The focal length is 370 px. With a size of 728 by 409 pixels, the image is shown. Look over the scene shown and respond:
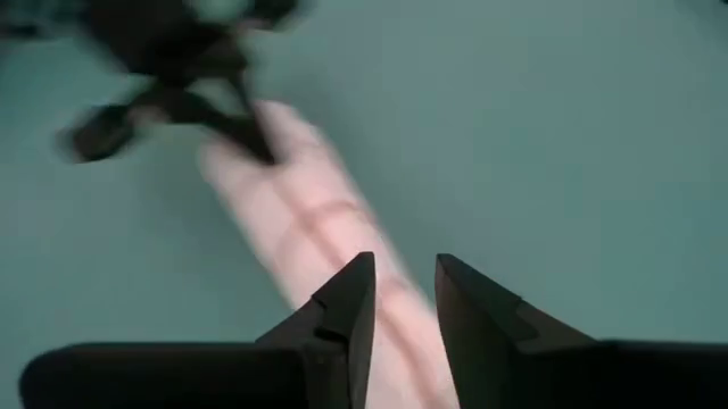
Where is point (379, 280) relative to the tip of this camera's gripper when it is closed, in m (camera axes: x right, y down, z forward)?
(-0.003, 0.027, 0.119)

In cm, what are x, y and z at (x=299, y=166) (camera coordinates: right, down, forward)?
(-5.1, -3.0, 28.1)

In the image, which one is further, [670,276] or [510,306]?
[670,276]

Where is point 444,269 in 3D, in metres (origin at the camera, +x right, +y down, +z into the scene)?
(0.019, 0.016, 0.092)

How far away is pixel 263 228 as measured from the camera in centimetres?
26.9

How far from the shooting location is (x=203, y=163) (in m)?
0.333

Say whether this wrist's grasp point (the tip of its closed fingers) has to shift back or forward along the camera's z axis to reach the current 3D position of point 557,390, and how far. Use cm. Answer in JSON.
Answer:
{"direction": "back", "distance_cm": 6.2}

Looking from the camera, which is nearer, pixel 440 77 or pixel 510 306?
pixel 510 306

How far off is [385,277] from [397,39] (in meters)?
0.232

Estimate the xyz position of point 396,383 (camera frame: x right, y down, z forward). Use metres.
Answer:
(0.017, 0.101, 0.208)

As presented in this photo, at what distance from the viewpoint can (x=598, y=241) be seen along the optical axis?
23.6 cm

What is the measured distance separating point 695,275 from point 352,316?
0.248 m

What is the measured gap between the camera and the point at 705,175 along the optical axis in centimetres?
23.6

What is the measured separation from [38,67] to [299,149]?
1.330 feet

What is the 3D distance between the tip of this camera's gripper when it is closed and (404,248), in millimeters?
156

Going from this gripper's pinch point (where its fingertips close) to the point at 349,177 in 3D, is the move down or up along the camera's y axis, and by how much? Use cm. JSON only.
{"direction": "up", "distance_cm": 4.1}

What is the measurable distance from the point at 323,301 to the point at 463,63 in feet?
0.973

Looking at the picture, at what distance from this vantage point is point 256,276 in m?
0.279

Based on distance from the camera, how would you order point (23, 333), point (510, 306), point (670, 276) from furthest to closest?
1. point (23, 333)
2. point (670, 276)
3. point (510, 306)

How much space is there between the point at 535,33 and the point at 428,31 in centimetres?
9.2

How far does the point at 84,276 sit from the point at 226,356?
361 millimetres

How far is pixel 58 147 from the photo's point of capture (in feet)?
1.260

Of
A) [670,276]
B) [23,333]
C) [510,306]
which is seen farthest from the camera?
[23,333]

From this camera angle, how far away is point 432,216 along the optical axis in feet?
0.881

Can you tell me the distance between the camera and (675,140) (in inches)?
9.81

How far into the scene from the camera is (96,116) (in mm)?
248

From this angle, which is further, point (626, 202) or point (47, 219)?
point (47, 219)
